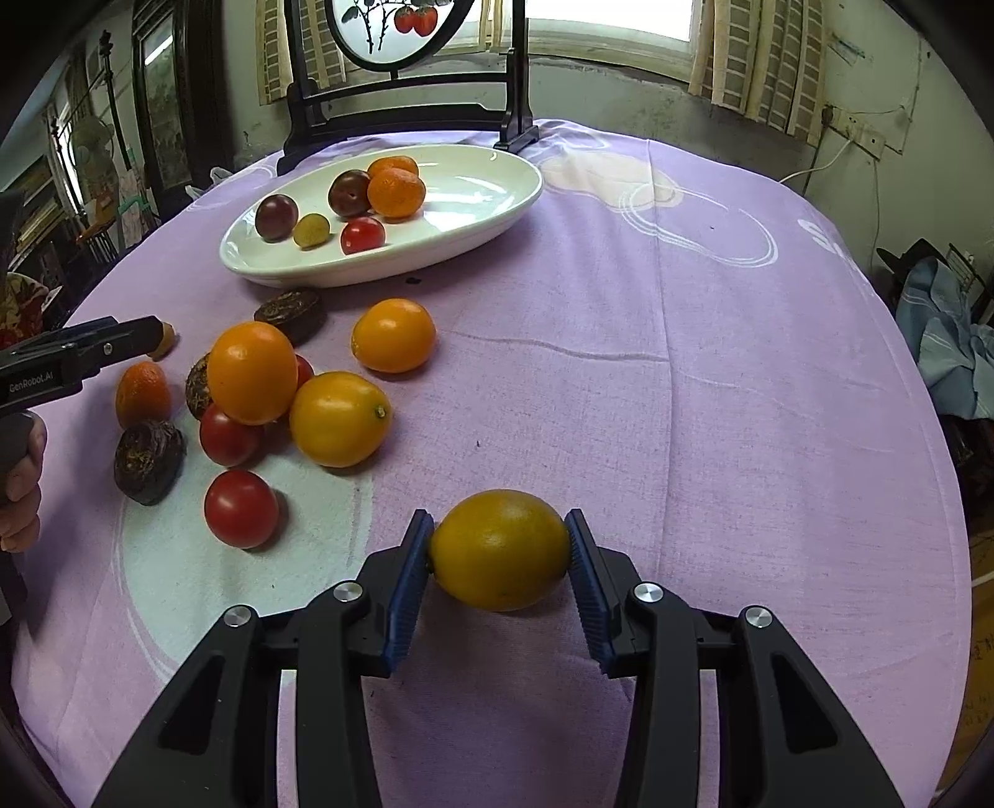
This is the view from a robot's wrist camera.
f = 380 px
Prompt: Is the larger yellow fruit near (498, 550) more than 20 mm wide, edge to edge?
Response: yes

Prompt: The red tomato near (240, 503) — depth?
Response: The camera is 111 mm from the red tomato near (240, 503).

Prompt: Estimate the distance between the camera and the larger yellow fruit near (498, 550).
Response: Depth: 94 mm.

Prompt: How far do you reckon the shallow white ceramic plate near (481, 189) is from the red tomato near (240, 503)?
Response: Straight line: 295 mm.

